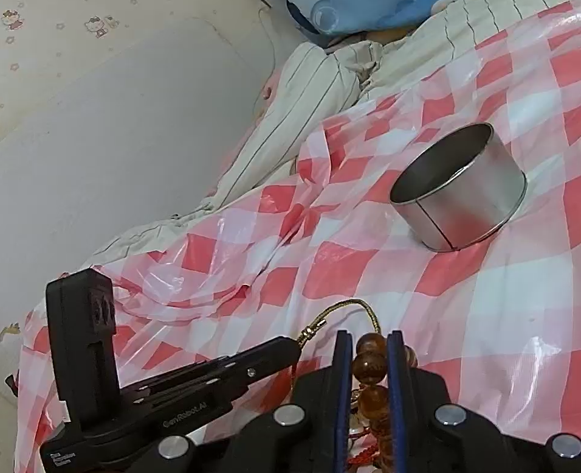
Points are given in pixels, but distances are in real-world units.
Q1. So how far is the spot at pixel (505, 46) from the spot at pixel (578, 223)?
A1. approx 389 mm

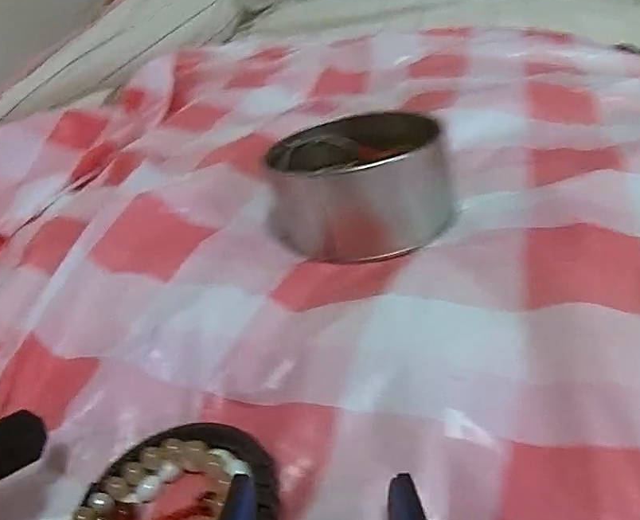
Q2. So how far is the spot at pixel (135, 503) from the spot at pixel (176, 88)?
A2. approx 494 mm

